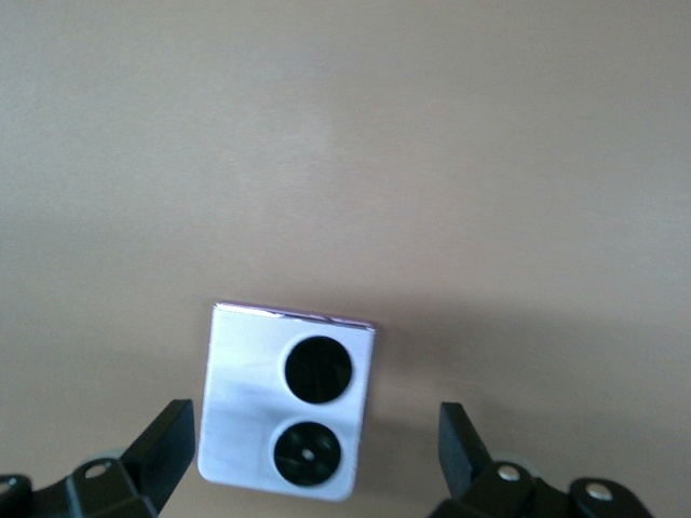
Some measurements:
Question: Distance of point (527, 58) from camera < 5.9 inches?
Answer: no

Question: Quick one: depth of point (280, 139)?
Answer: 8.0 inches

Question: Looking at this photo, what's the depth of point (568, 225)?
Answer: 7.9 inches

